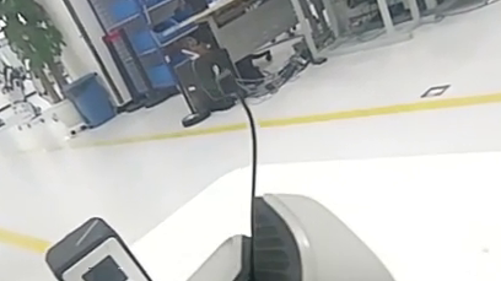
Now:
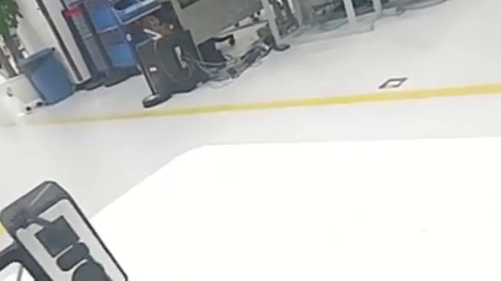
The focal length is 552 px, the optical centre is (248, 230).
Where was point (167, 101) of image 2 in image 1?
[206, 119]
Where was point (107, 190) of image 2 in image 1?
[150, 214]
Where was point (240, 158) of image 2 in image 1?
[284, 178]
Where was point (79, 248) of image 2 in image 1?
out of view
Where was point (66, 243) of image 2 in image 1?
out of view
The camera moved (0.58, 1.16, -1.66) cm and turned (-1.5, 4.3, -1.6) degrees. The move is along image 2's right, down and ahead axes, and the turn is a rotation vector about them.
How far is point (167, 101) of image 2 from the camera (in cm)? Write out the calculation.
Same point in image 1: (206, 119)
Lens distortion: small
Corrected for the turn = (206, 119) rotated by (1.5, -4.3, 1.6) degrees = (167, 101)
Shift in x = 167 - 167 = 0 px, too small to triangulate
Depth: about 407.5 cm
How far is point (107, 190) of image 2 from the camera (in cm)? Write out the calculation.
Same point in image 1: (150, 214)
Lens distortion: small
Corrected for the turn = (150, 214) rotated by (1.5, -4.3, 1.6) degrees = (107, 196)
Shift in y = 196 - 190 = 6 px, too small to triangulate
Depth: about 297.6 cm
